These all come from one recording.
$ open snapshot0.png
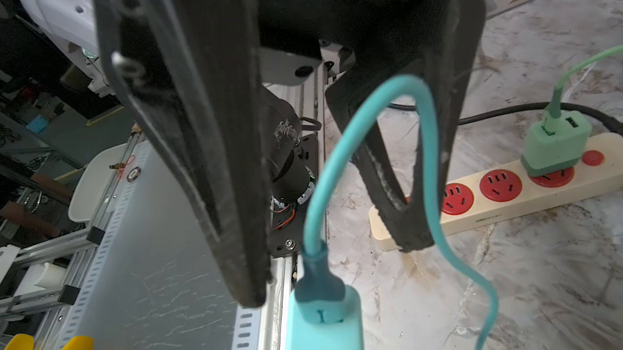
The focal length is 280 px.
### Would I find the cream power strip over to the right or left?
Right

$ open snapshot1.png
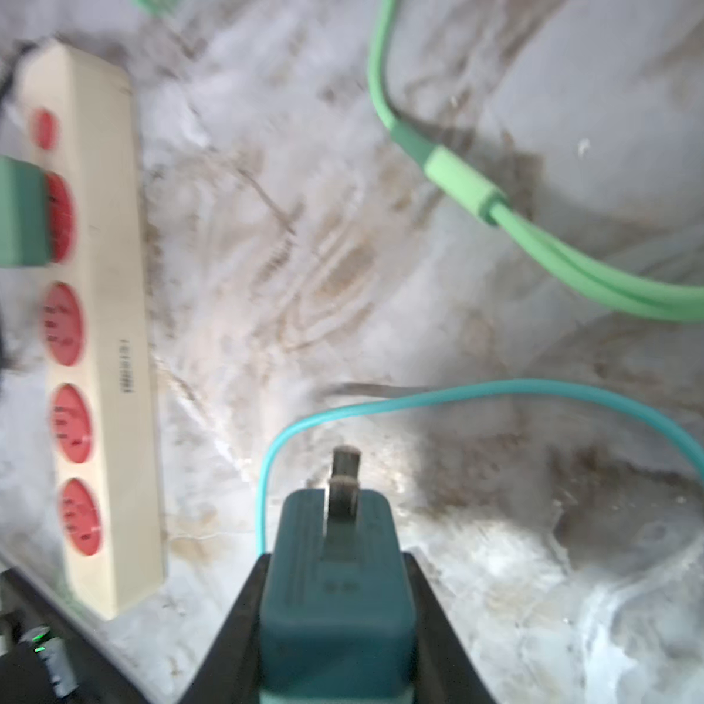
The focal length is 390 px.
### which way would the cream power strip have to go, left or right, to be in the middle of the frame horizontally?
Right

